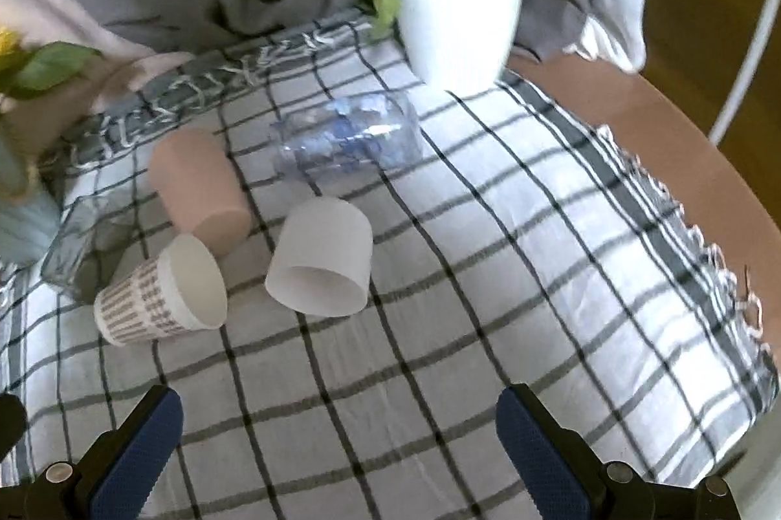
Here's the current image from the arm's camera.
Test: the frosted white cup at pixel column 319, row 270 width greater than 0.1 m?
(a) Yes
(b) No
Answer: b
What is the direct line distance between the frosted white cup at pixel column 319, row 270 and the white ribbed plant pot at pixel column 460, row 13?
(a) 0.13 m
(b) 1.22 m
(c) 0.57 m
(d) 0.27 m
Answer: d
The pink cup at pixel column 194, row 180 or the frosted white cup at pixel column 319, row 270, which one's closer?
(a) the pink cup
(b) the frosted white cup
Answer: b
